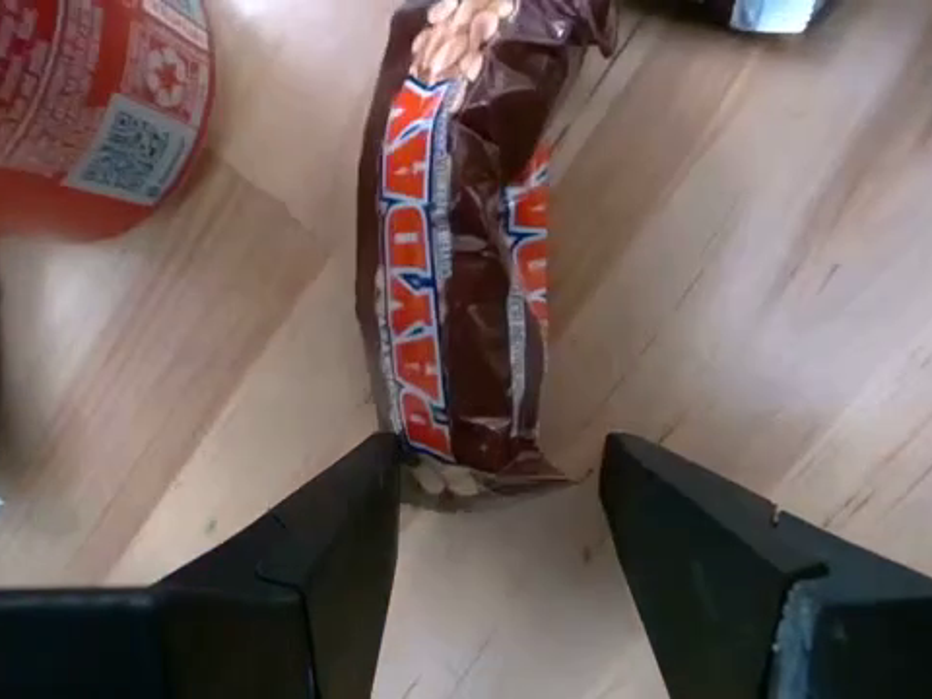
- If a bug swapped left and right in a detector, which object would it wrongly call the right one, the brown wrapper at (482, 55) or the red can at (16, 109)?
- the red can
- Which has fewer pixel columns between it and the image's right edge: the red can at (16, 109) or the brown wrapper at (482, 55)?
- the brown wrapper
